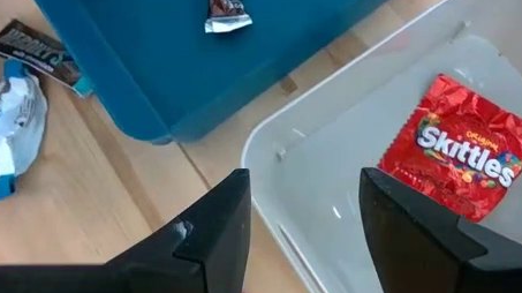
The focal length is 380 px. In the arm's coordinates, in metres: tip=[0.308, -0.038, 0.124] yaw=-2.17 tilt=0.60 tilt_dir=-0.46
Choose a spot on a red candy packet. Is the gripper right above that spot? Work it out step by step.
Red candy packet: at (461, 149)
Where the gripper would land: (315, 201)
Offset right in the picture ≈ 0.086 m
Offset up in the picture ≈ 0.030 m
Picture right, in the arm's axes = (cos(yaw), sin(yaw)) = (cos(-2.17), sin(-2.17)) = (-0.564, -0.826)
Picture up, in the arm's axes = (-sin(yaw), cos(yaw)) = (0.826, -0.564)
Move = offset right × picture right + offset up × picture up = 0.086 × (-0.564, -0.826) + 0.030 × (0.826, -0.564) = (-0.024, -0.088) m
New position = tip + move = (0.308, -0.038) + (-0.024, -0.088) = (0.284, -0.126) m
Length of the move = √((-0.024)² + (-0.088)²) = 0.091 m
Lined up (within 0.02 m)? 0.091 ≥ 0.02, so no
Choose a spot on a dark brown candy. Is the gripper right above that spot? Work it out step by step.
Dark brown candy: at (228, 17)
Where the gripper would land: (315, 201)
Offset right in the picture ≈ -0.056 m
Offset up in the picture ≈ 0.119 m
Picture right, in the arm's axes = (cos(yaw), sin(yaw)) = (cos(-2.17), sin(-2.17)) = (-0.564, -0.826)
Picture up, in the arm's axes = (-sin(yaw), cos(yaw)) = (0.826, -0.564)
Move = offset right × picture right + offset up × picture up = -0.056 × (-0.564, -0.826) + 0.119 × (0.826, -0.564) = (0.130, -0.021) m
New position = tip + move = (0.308, -0.038) + (0.130, -0.021) = (0.438, -0.059) m
Length of the move = √(0.130² + (-0.021)²) = 0.132 m
Lined up (within 0.02 m)? 0.132 ≥ 0.02, so no
